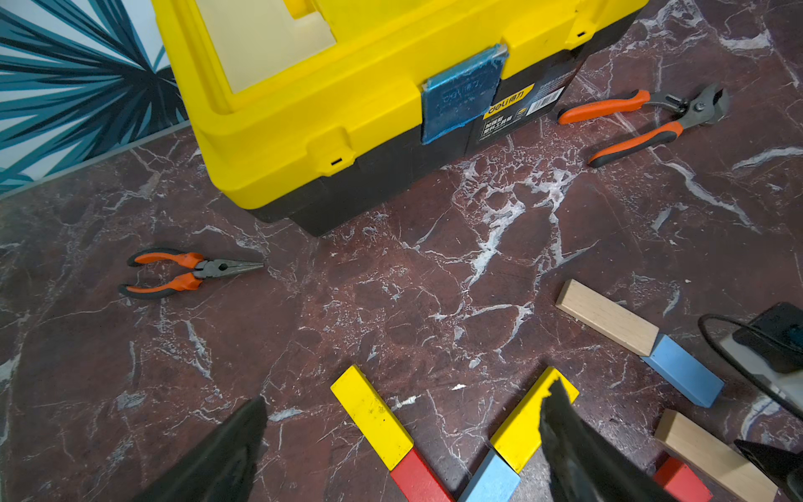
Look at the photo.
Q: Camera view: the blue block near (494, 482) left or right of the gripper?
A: right
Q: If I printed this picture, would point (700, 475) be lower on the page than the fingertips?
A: yes
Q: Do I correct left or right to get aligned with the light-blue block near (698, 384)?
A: right
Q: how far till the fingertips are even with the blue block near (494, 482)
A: 7.4 centimetres
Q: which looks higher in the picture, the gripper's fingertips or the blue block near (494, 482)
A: the gripper's fingertips
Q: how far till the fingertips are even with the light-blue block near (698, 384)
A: 11.8 centimetres
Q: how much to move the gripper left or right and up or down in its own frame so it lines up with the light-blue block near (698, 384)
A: 27.8 centimetres to the right, 13.5 centimetres down
